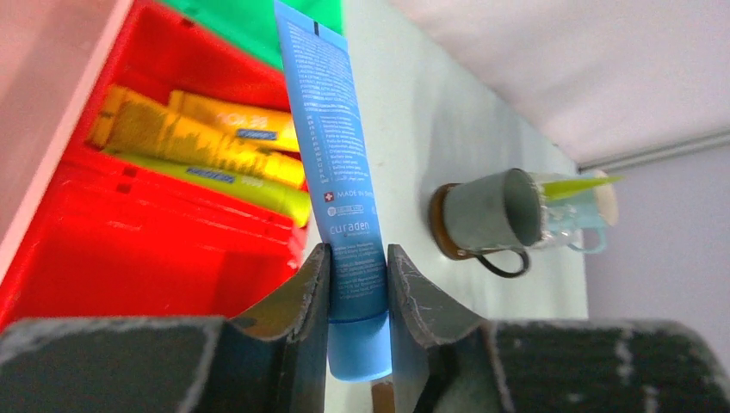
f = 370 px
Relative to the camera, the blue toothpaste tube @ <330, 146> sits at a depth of 0.139 m.
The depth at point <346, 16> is 0.461 m.
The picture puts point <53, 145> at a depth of 0.184 m.
